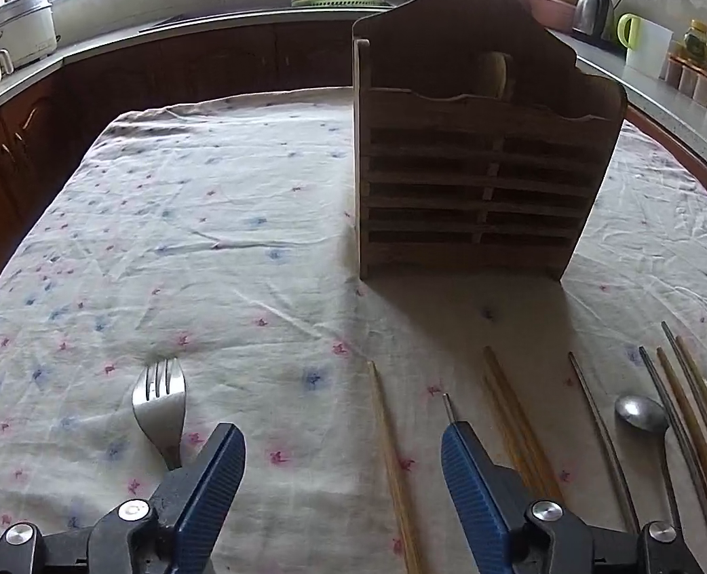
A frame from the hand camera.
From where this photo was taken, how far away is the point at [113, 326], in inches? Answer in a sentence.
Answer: That's 8.7 inches.
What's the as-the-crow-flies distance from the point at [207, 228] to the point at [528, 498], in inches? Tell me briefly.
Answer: approx 10.7 inches
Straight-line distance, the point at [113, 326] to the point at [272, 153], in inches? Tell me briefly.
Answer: Close to 9.0 inches.
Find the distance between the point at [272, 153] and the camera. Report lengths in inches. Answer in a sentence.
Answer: I'd estimate 15.0 inches.
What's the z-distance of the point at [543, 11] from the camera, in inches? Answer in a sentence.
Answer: I'd estimate 48.5 inches.
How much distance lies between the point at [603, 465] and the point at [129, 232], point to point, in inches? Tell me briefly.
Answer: Estimated: 13.7 inches.
